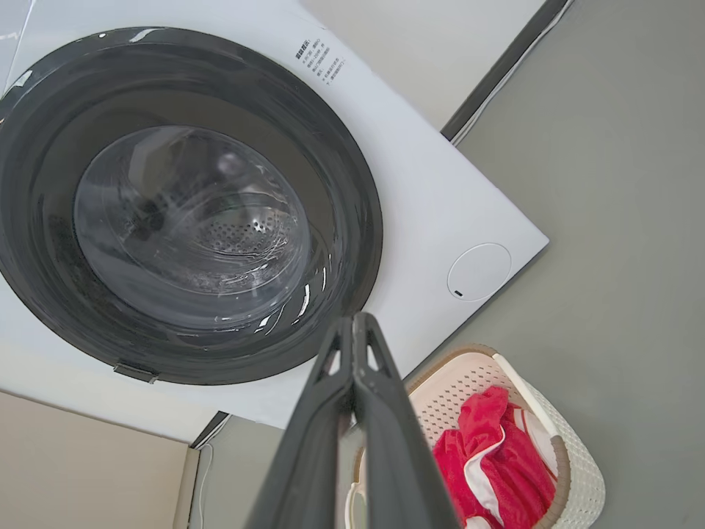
Distance (the spot at pixel (211, 51), the basket near (580, 469)) (inches) ... 20.6
the basket near (580, 469) depth (from camera) (inches) ... 12.9
nearer to lens (the spot at pixel (211, 51) / the spot at pixel (471, 40)) ... spot at pixel (211, 51)
distance from camera to the spot at pixel (150, 146) (inches) ... 16.9
the spot at pixel (5, 59) depth estimate (inches) ... 13.4
real distance the spot at pixel (142, 265) to the spot at pixel (471, 40) (inches) ... 31.2
